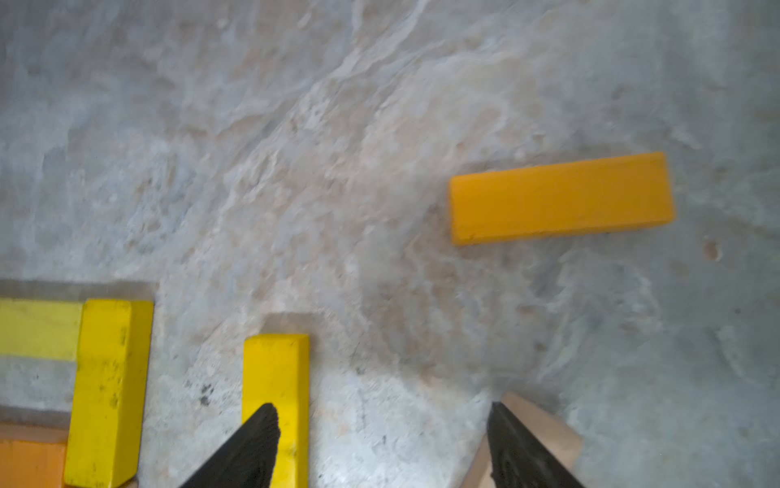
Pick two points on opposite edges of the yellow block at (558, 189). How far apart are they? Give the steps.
Actual size ≈ 3.0 cm
Edges: (556, 165), (564, 234)
Size in pixels = √((564 - 556)² + (234 - 165)²) = 69 px
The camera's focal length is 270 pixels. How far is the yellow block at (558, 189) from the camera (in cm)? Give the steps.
Distance = focal length × actual size / size in pixels = 270 × 3.0 / 69 = 11.7 cm
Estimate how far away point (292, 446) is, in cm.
12.9
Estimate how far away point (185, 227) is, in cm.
16.6
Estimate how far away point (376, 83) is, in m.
0.16
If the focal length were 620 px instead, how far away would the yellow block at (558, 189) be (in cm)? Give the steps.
Distance = focal length × actual size / size in pixels = 620 × 3.0 / 69 = 27.0 cm
